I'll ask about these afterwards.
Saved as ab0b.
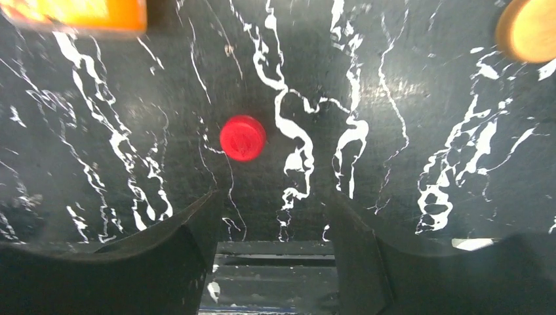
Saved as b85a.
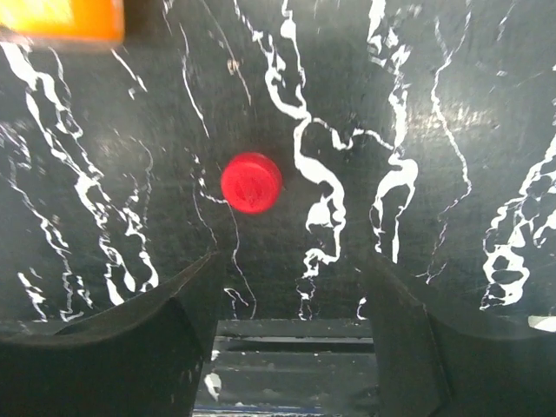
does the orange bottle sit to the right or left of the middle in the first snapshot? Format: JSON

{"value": "left"}

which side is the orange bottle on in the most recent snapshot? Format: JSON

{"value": "left"}

